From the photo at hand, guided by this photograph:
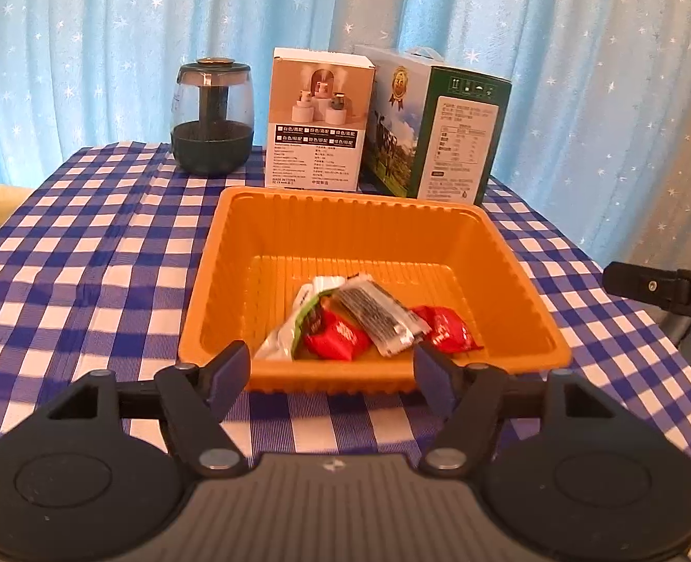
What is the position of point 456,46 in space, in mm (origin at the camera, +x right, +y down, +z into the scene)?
(220, -447, 626)

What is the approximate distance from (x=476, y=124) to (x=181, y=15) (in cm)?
63.2

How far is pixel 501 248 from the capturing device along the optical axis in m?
0.348

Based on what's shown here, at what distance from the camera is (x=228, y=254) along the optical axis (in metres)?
0.304

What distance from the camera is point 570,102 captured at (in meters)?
0.692

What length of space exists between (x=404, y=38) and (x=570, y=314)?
63.7 cm

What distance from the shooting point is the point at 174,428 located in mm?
69

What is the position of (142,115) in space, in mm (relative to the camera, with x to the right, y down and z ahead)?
(-474, -381, 753)

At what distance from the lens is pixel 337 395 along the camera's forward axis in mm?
276

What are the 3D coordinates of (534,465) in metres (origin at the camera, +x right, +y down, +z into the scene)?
(0.033, 0.033, 0.056)

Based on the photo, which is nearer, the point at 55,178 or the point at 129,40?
the point at 55,178

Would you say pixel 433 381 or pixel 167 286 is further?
pixel 167 286

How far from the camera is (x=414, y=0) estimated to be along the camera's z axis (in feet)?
2.066

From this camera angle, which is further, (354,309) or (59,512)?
(354,309)

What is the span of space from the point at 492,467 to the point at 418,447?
0.699 ft

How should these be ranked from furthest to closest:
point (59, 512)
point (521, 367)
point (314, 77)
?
point (314, 77)
point (521, 367)
point (59, 512)

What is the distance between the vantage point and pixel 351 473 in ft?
0.193

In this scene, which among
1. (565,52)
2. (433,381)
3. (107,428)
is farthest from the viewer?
(565,52)

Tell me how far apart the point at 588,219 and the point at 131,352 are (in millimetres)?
1002

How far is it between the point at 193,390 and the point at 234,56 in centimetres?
78.1

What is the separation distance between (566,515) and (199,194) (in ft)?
1.674

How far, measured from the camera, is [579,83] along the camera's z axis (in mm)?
661

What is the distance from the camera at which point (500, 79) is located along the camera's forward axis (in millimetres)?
409
